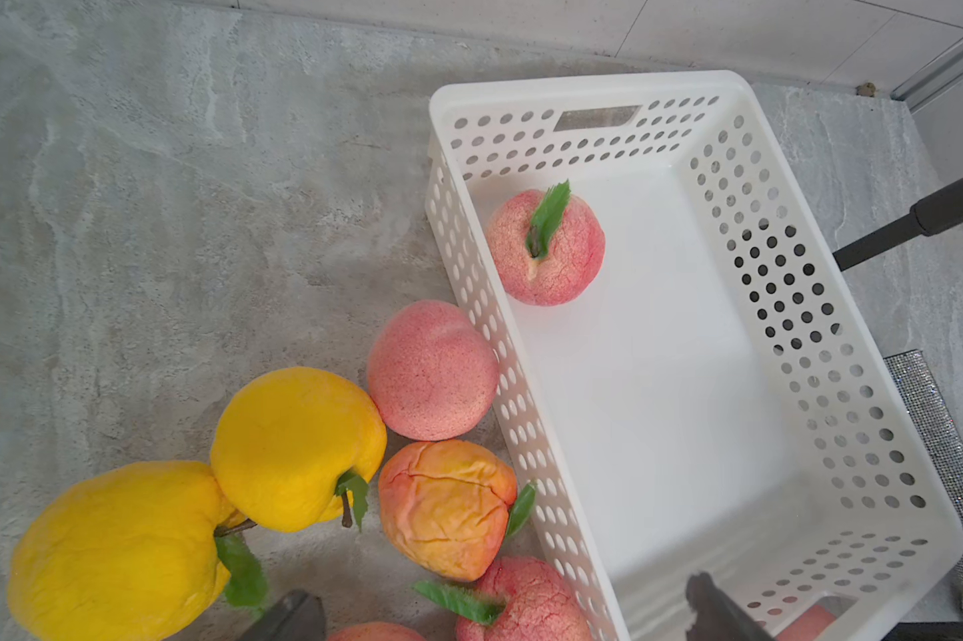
A grasp on the orange peach at 448,490 requires a jaw opening of about 65 millimetres.
The vector from the pink peach at 430,362 to the white perforated basket at 706,426 has a length of 223 millimetres.
